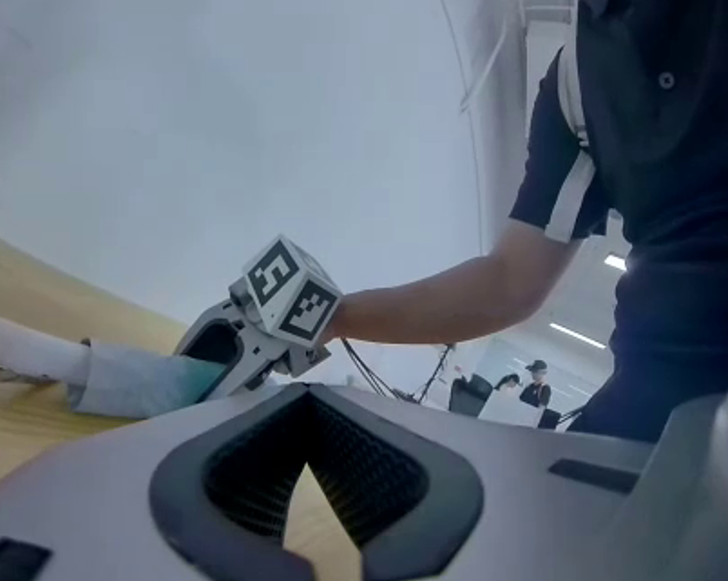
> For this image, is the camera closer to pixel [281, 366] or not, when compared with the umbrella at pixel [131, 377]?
No.
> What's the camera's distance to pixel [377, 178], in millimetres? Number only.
847
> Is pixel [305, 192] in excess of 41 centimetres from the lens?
Yes.
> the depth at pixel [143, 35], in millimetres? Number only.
215
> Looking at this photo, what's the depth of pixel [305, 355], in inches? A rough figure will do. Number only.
11
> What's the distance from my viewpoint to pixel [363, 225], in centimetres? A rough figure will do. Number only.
89
